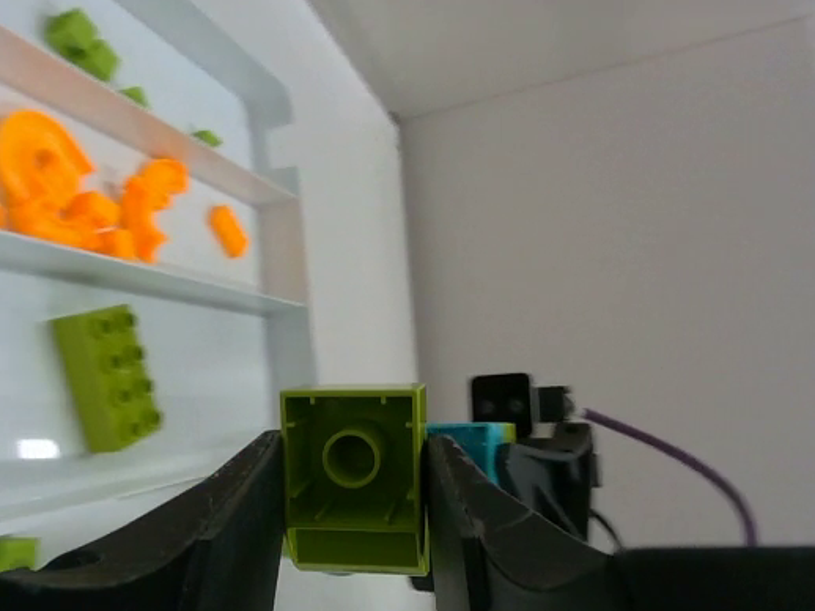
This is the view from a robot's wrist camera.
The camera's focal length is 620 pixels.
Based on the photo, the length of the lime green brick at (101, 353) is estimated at 61 millimeters.
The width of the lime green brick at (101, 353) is 33 millimeters.
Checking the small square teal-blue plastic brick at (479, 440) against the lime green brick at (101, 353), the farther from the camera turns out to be the lime green brick.
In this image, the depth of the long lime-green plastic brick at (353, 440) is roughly 153 millimeters.
